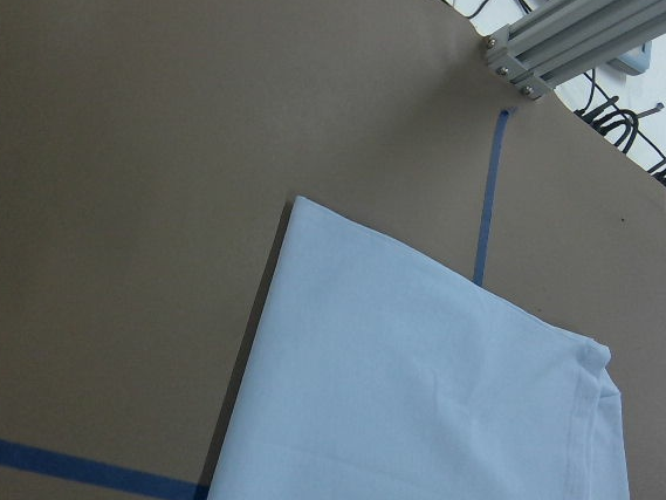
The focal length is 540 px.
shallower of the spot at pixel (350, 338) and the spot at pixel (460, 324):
the spot at pixel (350, 338)
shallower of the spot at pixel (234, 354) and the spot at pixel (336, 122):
the spot at pixel (234, 354)
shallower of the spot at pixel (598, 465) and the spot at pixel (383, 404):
the spot at pixel (383, 404)
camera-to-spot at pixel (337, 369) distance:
33.1 centimeters
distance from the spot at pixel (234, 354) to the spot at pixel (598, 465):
33.5 centimeters
